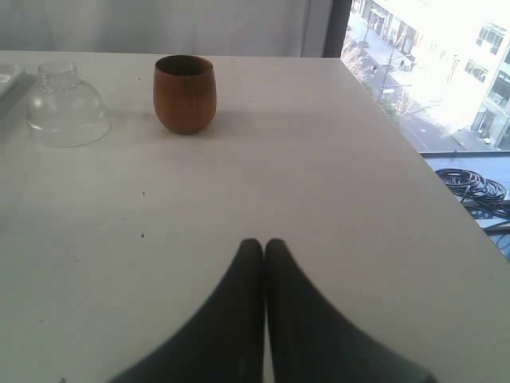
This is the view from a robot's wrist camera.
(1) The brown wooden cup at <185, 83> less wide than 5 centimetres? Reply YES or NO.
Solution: NO
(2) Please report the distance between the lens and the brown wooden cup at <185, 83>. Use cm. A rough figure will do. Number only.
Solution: 44
